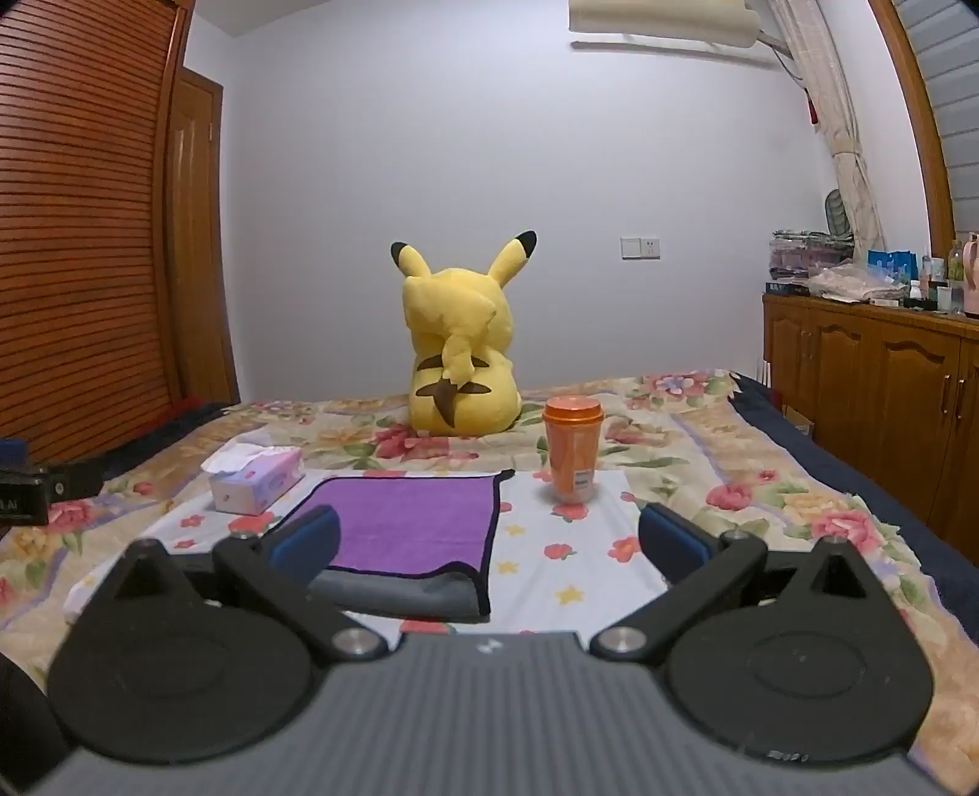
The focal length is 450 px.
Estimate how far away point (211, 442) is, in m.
0.893
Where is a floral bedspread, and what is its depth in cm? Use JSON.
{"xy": [684, 452], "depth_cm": 76.2}
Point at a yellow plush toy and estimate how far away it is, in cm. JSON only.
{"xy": [457, 310], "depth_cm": 87.2}
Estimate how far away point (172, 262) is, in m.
0.968
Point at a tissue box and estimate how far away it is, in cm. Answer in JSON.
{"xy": [249, 490], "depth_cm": 57.4}
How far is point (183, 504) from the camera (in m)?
0.595
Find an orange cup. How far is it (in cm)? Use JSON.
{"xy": [573, 418], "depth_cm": 56.3}
